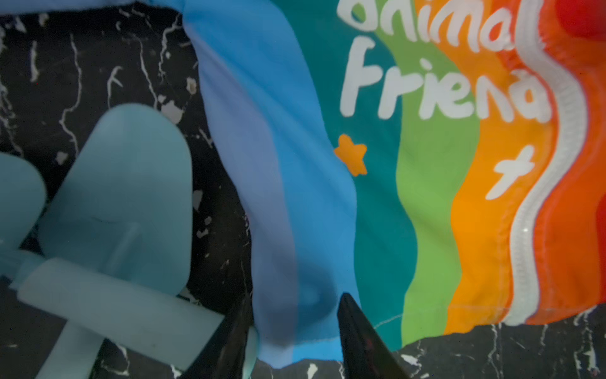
To reach the zipper, the hand has to go right.
The estimated depth of the zipper from the camera is 12.6 centimetres.
